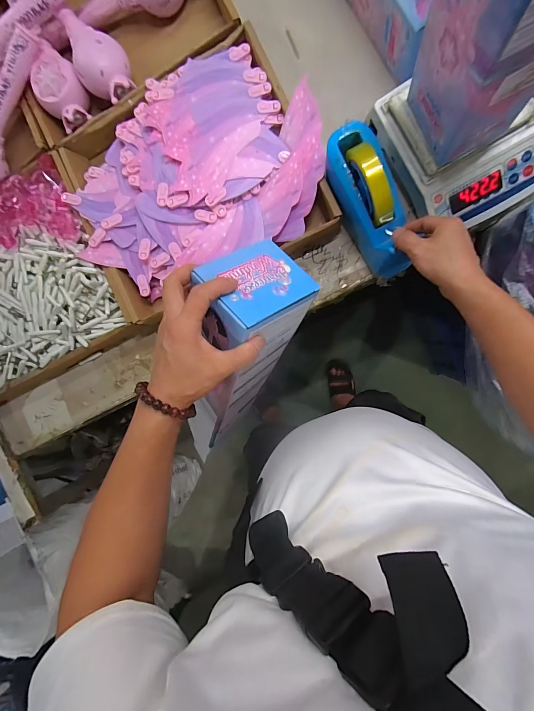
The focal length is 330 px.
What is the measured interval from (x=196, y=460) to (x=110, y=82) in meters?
1.188

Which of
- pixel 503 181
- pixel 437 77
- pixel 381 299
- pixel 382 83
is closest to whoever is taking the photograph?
pixel 437 77

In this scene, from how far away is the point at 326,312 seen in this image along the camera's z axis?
4.072 ft

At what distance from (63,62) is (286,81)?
0.380 metres

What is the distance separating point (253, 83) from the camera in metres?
0.513

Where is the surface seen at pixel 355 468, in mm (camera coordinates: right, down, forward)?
(78, 100, 294)

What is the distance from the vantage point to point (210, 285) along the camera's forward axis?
294mm

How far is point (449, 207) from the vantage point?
19.06 inches

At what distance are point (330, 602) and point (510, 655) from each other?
84 mm

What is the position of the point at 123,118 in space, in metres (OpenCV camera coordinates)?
(-0.245, -0.404, 0.564)

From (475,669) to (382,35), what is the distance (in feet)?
2.329

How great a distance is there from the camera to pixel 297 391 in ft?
4.209

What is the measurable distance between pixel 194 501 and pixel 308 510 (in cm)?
125.4

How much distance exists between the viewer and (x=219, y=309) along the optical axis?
0.309 m

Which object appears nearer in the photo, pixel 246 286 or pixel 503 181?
pixel 246 286

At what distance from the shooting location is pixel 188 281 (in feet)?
1.058

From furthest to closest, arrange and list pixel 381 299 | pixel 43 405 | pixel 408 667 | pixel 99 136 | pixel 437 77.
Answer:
pixel 381 299
pixel 43 405
pixel 99 136
pixel 437 77
pixel 408 667

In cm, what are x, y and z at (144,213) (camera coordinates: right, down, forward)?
(-20.0, -23.4, 54.4)

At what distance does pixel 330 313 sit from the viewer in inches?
48.74

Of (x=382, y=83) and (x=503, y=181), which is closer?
(x=503, y=181)

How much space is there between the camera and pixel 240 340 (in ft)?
1.013

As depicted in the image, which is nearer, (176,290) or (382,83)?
(176,290)

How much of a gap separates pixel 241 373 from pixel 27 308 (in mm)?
491
